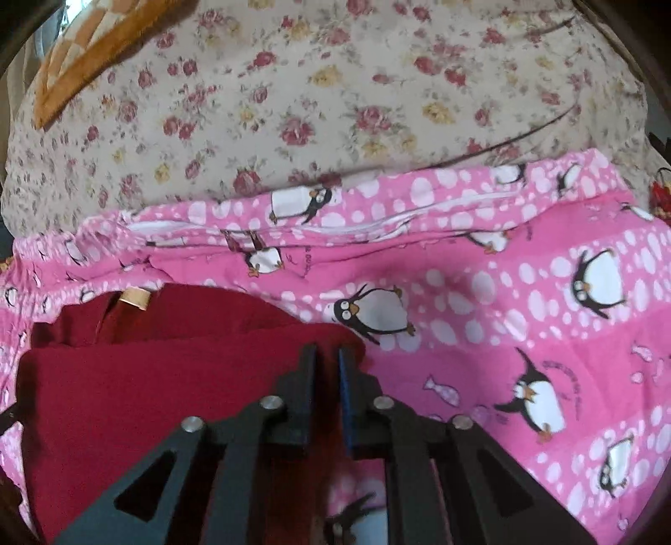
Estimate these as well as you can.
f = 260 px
Can you estimate how far the spot at pixel column 539, row 343 is from the spot at pixel column 481, row 332 (cm)? Answer in a sentence.
Between the spot at pixel column 481, row 332 and the spot at pixel column 539, row 343, the distance is 4.3 cm.
The spot at pixel column 320, row 240 to the spot at pixel column 396, row 222, how far (cm)? Answer in a sentence.
Measured point to point, the spot at pixel column 320, row 240 and the spot at pixel column 396, row 222 are 6.0 cm apart.
How far into the scene is the spot at pixel column 358, row 148, counting from the camera (cm)? Answer in a sentence.
In camera coordinates, the spot at pixel column 358, row 148 has a depth of 17.6 cm.
Please tell me the depth of the spot at pixel column 539, row 343 as seen from the camera. In cm, please. Answer in a sentence.
The spot at pixel column 539, row 343 lies at roughly 11.8 cm from the camera.
Give an estimate of the distance between the spot at pixel column 198, row 167 and the spot at pixel column 141, row 181. In cm, please. Answer in a sentence.
The 3D distance between the spot at pixel column 198, row 167 and the spot at pixel column 141, row 181 comes to 8.3 cm.
Find the distance between the spot at pixel column 198, row 167 and the camera. In cm, please. Answer in a sentence.
The spot at pixel column 198, row 167 appears at a camera distance of 19.3 cm.
